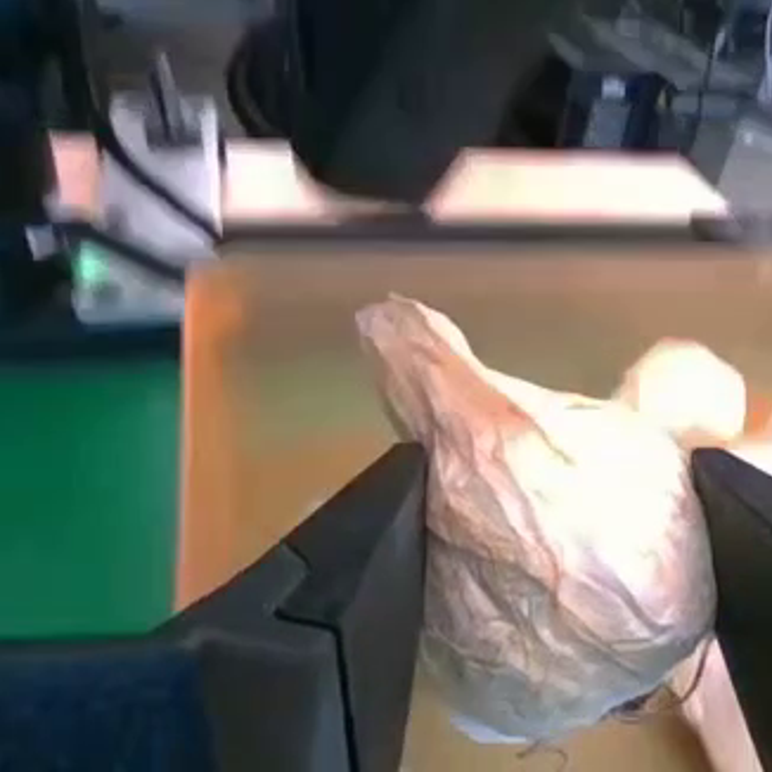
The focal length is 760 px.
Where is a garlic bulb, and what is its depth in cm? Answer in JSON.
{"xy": [569, 571], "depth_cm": 8.4}
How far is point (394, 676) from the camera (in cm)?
8.3
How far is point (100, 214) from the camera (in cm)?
29.7
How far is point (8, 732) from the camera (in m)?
0.035
